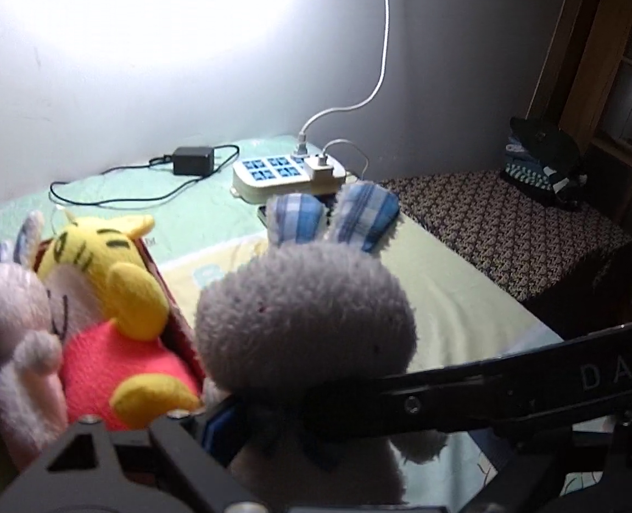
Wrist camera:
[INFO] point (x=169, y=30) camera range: 56.9 cm
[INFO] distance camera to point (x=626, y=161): 108.3 cm
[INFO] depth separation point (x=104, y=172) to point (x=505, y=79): 45.0 cm
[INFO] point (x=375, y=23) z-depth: 76.4 cm
